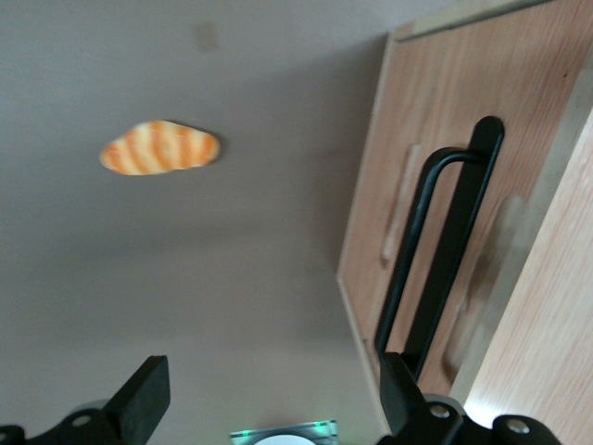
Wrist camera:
- Is the spot at pixel (452,104) nearer the camera than the spot at pixel (51,159), or is it the reverse? Answer in a sentence.
- The closer one is the spot at pixel (452,104).
- Let me know the depth of the spot at pixel (561,322). I need it in millimetres. Answer in a sentence.
- It's roughly 185mm from the lens.
- Do you think the spot at pixel (24,349) or the spot at pixel (94,423) is closer to the camera? Answer in a sentence.
- The spot at pixel (94,423) sits closer.
- distance from camera to the spot at pixel (304,183) in millimetres? Answer in a sentence.
- Its depth is about 489mm.
- Estimate the distance between the camera and the spot at pixel (146,309). I need it in millimetres. Tell me briefly.
- Somewhere near 549mm.
- distance the spot at pixel (452,104) and the spot at pixel (561,322)
I need it in millimetres. Answer in a sentence.
- My estimate is 161mm.
- What is the direct line distance between the spot at pixel (24,349) and the spot at pixel (51,159) in millimetres? Tell me briefly.
- Looks like 318mm.
